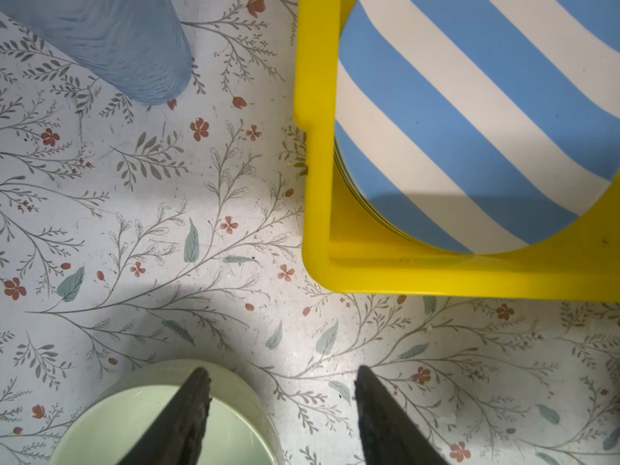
1. Where is the bluish tumbler seen at (123, 37) relative to the blue-white striped plate seen at (489, 94) in the image, left or right?
left
2. In the picture, is the blue-white striped plate seen at (489, 94) further left or further right than the pale green bowl seen at (241, 440)?
right
3. Is the bluish tumbler seen at (123, 37) supposed to come closer to the camera or go farther from the camera to get to the pale green bowl seen at (241, 440)?
farther
4. quick one: in the image, would the pale green bowl seen at (241, 440) go down or up to get to the blue-white striped plate seen at (489, 94)?
up
5. In image coordinates, must the pale green bowl seen at (241, 440) move up or down to reach the bluish tumbler seen at (123, 37)?
up
